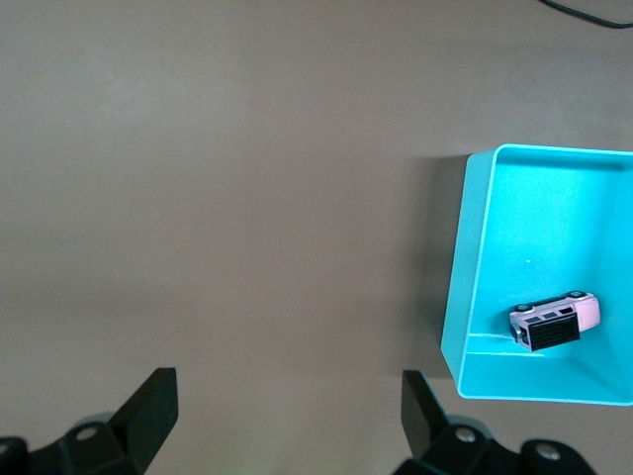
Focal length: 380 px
Before the grasp: does the jeep at (556, 320) fit within a 3.3 cm grip aperture? Return JSON.
Answer:
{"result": false}
So how long's the jeep at (556, 320) (cm)? Return JSON.
Answer:
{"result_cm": 13.1}
nearer the camera? the bin at (475, 257) or the jeep at (556, 320)
Return JSON.
Answer:
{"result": "bin"}
Find the real distance, not the image one, between the bin at (475, 257) and the jeep at (556, 320). (in cm) Return JSON.
Answer:
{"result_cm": 18.7}
